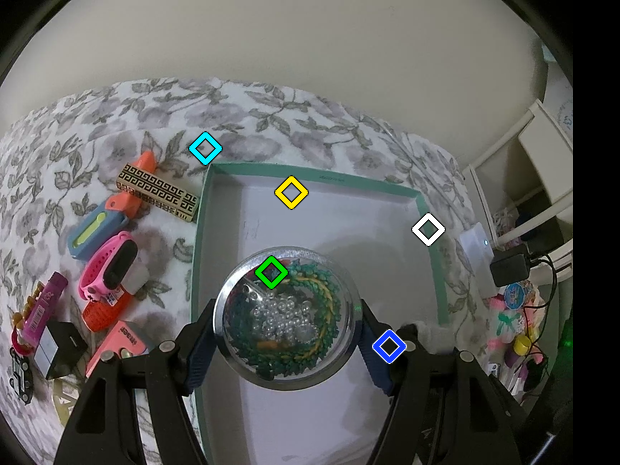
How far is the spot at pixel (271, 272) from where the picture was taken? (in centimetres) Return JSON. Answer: {"value_cm": 10.8}
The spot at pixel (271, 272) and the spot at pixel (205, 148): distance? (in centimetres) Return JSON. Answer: {"value_cm": 17.3}
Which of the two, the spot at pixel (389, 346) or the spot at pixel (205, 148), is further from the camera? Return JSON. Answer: {"value": "spot at pixel (205, 148)"}
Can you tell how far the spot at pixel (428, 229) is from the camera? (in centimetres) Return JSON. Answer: {"value_cm": 20.7}
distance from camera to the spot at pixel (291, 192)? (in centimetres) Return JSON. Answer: {"value_cm": 20.8}
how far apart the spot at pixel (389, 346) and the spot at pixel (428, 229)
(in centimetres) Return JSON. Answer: {"value_cm": 18.6}
